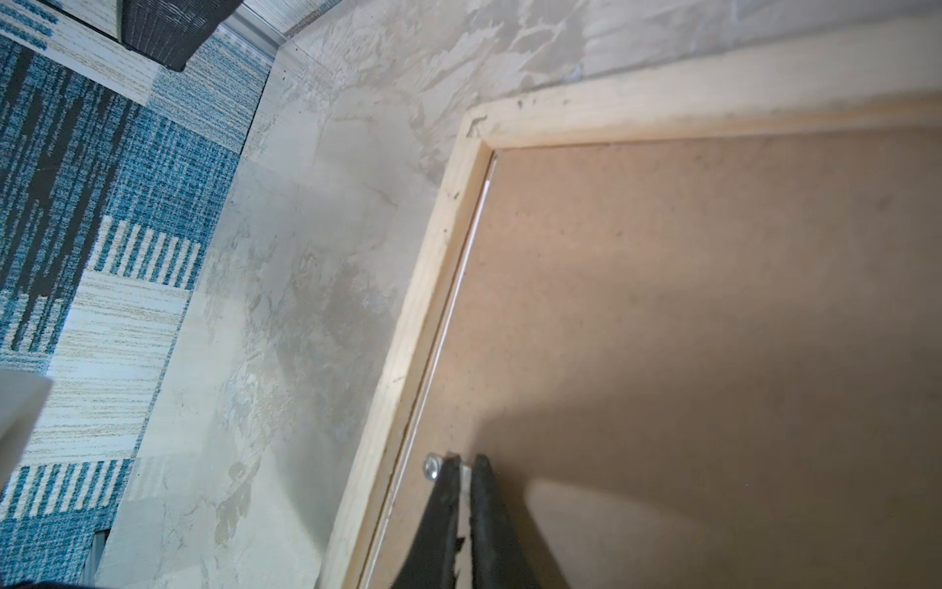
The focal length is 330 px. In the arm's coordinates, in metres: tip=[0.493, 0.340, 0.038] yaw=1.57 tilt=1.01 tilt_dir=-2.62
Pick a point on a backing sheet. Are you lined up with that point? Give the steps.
Backing sheet: at (688, 306)
Going straight down, the gripper lands at: (462, 480)
Gap right in the image ≈ 0.062 m
Gap up in the image ≈ 0.038 m
Image right, in the arm's axes = (cos(yaw), sin(yaw)) = (cos(1.57), sin(1.57)) = (0.001, 1.000)
Image up, in the arm's axes = (-sin(yaw), cos(yaw)) = (-1.000, 0.001)
Move = gap right * image right + gap up * image up = 0.062 * (0.001, 1.000) + 0.038 * (-1.000, 0.001) = (-0.038, 0.062) m
Goal = tip + move = (0.493, 0.340) + (-0.038, 0.062) = (0.455, 0.402) m
Length of the move = sqrt((-0.038)^2 + 0.062^2) = 0.073 m
Lined up (within 0.02 m)? 0.073 >= 0.02, so no
